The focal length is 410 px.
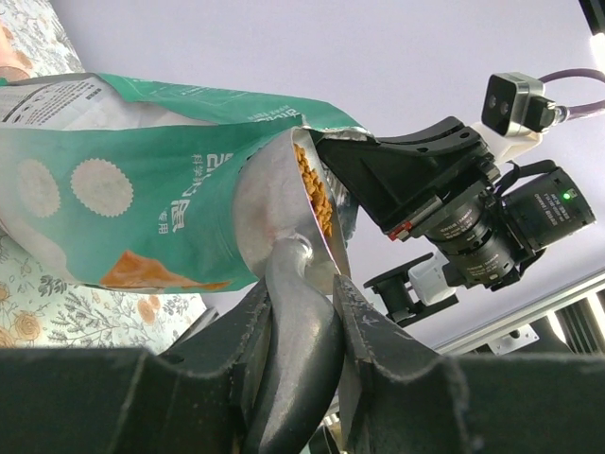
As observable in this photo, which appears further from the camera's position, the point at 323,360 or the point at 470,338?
the point at 470,338

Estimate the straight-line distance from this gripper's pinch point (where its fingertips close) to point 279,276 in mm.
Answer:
22

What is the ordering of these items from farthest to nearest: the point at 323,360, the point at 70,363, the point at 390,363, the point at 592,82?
the point at 592,82 → the point at 323,360 → the point at 390,363 → the point at 70,363

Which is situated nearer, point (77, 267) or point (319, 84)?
point (77, 267)

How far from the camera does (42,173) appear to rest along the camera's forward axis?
0.300 m

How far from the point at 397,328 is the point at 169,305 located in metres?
0.646

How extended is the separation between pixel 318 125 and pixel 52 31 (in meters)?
0.709

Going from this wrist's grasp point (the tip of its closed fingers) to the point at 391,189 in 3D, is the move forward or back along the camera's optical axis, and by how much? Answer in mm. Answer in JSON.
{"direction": "forward", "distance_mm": 167}

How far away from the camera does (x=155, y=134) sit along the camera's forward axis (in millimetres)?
269

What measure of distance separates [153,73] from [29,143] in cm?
60.8

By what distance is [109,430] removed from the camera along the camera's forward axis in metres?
0.033

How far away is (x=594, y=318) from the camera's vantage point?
10.822 feet

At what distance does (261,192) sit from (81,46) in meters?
0.868

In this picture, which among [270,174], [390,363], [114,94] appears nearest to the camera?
[390,363]

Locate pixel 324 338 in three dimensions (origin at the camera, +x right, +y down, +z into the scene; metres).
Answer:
(0.006, 0.029, 0.106)

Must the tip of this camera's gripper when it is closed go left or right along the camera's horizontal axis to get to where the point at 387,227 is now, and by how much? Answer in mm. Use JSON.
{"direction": "right", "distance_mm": 65}

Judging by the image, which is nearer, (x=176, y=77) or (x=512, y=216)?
(x=512, y=216)

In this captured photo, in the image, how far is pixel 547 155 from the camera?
2.680 ft

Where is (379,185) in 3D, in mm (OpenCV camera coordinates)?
(60, -32, 316)

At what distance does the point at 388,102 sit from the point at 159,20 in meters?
0.498

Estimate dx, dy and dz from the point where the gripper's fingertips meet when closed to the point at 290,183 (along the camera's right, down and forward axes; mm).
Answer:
(-6, -37, 14)

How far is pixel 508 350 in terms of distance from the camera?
96.7 cm

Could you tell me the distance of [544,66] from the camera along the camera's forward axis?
0.838 meters

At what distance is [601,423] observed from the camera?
0.030 m

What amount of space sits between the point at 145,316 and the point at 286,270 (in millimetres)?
521

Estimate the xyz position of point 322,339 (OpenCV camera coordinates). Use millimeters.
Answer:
(5, 29, 105)

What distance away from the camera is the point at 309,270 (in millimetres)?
149
